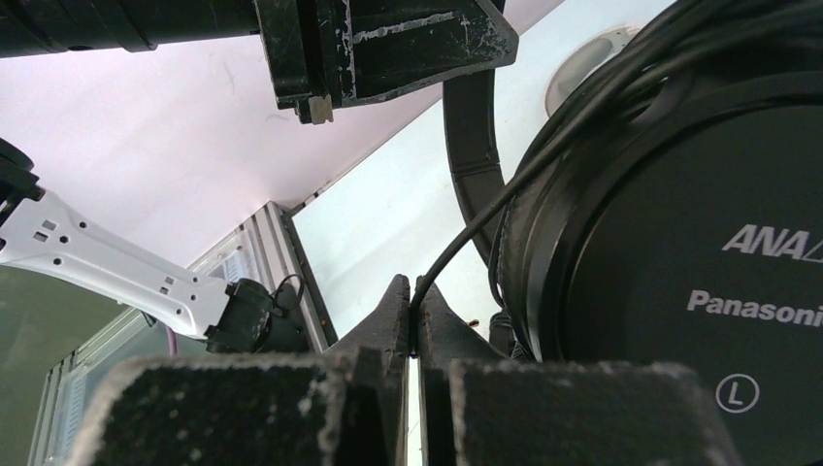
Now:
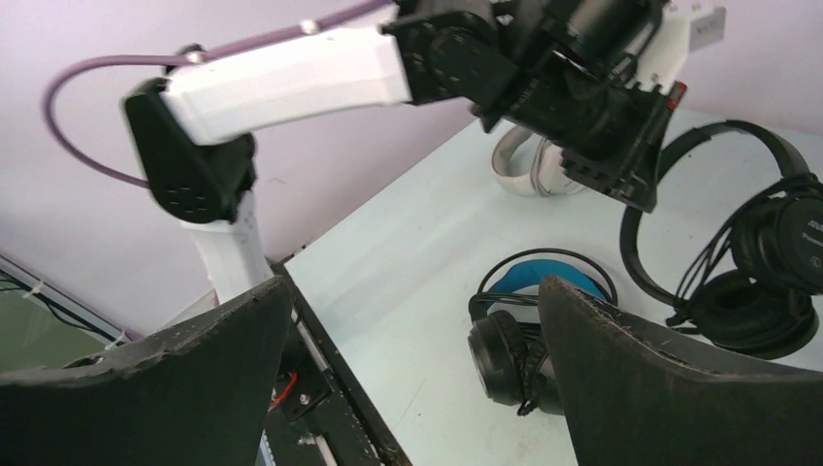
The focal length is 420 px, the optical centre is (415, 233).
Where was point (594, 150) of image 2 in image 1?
moved
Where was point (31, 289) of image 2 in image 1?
hidden
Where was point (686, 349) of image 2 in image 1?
on the gripper
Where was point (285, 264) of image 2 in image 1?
[295, 215]
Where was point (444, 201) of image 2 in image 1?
hidden
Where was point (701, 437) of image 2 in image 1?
on the gripper
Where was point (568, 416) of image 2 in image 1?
on the gripper
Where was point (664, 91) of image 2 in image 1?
moved
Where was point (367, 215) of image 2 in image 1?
[385, 161]
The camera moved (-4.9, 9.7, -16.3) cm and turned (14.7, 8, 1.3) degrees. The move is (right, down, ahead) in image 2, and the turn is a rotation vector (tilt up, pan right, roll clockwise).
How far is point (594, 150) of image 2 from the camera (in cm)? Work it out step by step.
In image 1: it moved, so can't triangulate
Estimated depth ≈ 33.2 cm
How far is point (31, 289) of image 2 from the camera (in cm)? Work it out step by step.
In image 1: hidden, so can't triangulate
Estimated depth ≈ 67.3 cm
